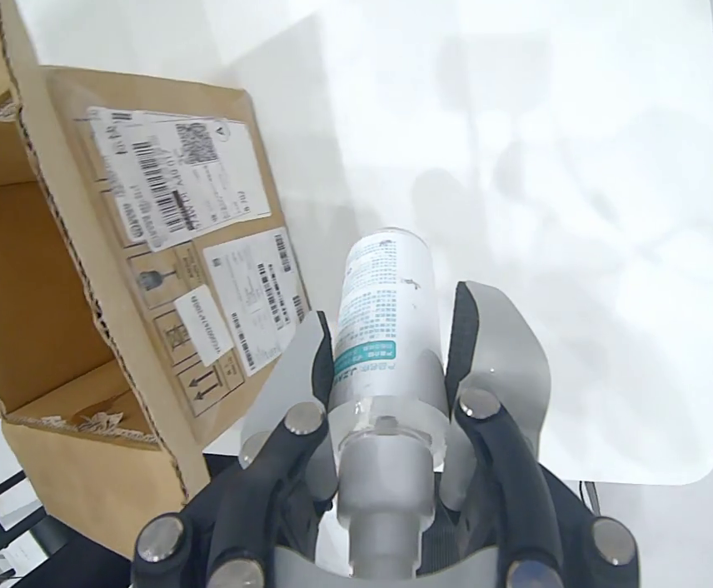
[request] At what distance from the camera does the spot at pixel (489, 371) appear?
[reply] About 9.4 cm
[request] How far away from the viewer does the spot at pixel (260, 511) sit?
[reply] About 7.1 cm
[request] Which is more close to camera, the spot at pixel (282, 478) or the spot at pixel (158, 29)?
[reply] The spot at pixel (282, 478)
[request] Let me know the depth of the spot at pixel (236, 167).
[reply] About 32.9 cm
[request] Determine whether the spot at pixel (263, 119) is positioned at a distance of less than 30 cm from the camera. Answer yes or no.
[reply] No
